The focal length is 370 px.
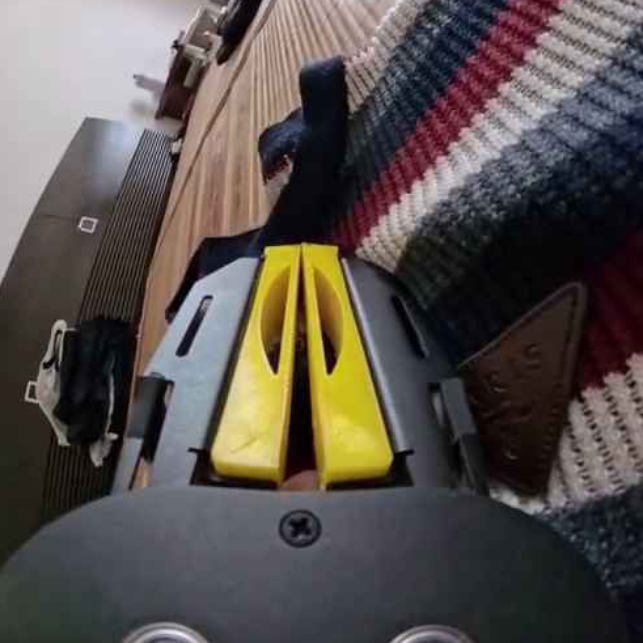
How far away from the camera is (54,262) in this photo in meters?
1.579

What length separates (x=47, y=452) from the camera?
4.223ft

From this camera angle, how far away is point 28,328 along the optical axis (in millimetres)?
1415

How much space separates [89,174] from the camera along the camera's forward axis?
1.855 m

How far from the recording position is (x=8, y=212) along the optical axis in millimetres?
1547

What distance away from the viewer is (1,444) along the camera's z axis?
1196 millimetres

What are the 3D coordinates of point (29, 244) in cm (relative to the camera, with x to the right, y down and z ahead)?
(-153.6, -33.9, 153.9)

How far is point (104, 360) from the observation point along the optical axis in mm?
1042

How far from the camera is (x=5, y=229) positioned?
59.88 inches

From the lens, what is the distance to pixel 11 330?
136.8cm
